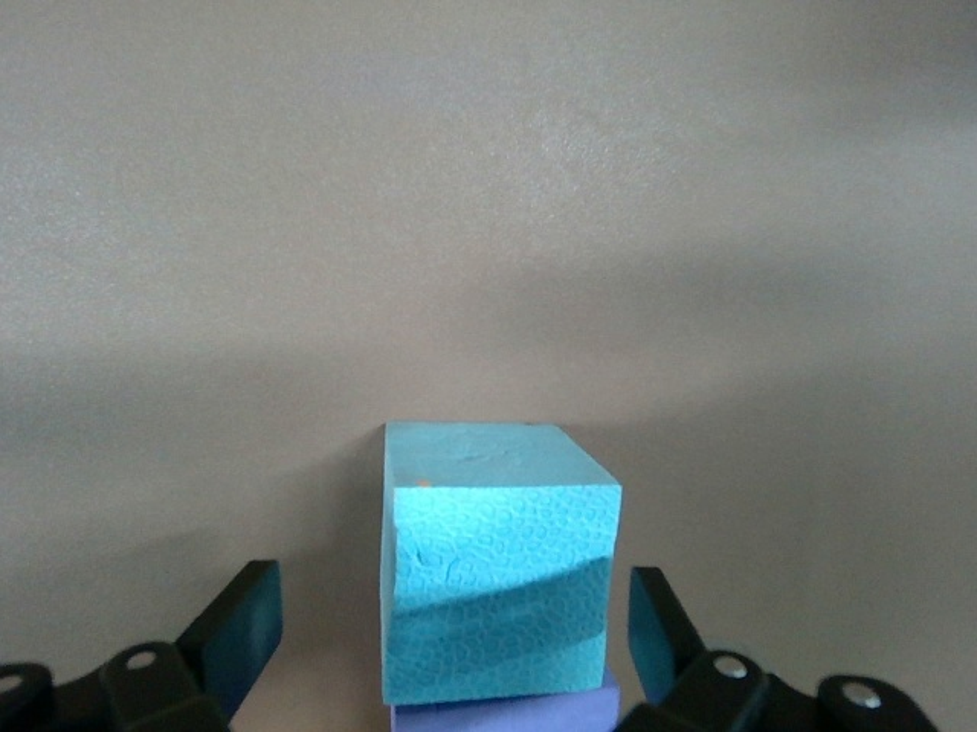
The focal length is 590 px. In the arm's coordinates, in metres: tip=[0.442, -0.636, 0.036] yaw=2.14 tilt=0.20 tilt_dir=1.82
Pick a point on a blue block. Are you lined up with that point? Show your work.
Blue block: pixel (499, 511)
Where the gripper would land: (456, 596)
Error right in the picture ≈ 0.009 m
Error up in the picture ≈ 0.033 m
Picture right, in the arm's axes = (cos(yaw), sin(yaw)) = (cos(2.14), sin(2.14)) = (-0.539, 0.842)
Picture up, in the arm's axes = (-sin(yaw), cos(yaw)) = (-0.842, -0.539)
Move = error right × picture right + error up × picture up = 0.009 × (-0.539, 0.842) + 0.033 × (-0.842, -0.539) = (-0.033, -0.010) m
Goal = tip + move = (0.442, -0.636) + (-0.033, -0.010) = (0.409, -0.646) m
Distance to move = √((-0.033)² + (-0.010)²) = 0.034 m
Lined up (within 0.02 m)? 0.034 ≥ 0.02, so no
